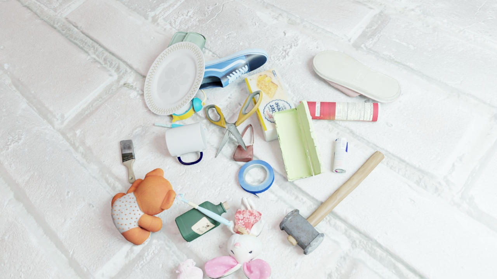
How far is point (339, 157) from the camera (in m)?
0.903
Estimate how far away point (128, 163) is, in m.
1.019
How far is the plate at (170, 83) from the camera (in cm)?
108.6
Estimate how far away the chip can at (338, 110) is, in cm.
97.6
